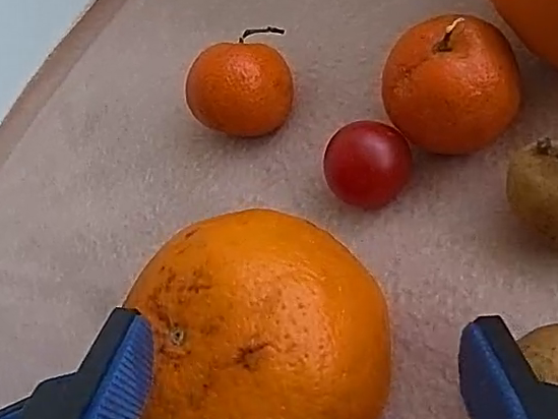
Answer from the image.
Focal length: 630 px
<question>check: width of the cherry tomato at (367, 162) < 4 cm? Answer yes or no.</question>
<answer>yes</answer>
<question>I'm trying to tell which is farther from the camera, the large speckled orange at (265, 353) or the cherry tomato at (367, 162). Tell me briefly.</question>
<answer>The cherry tomato is further away.</answer>
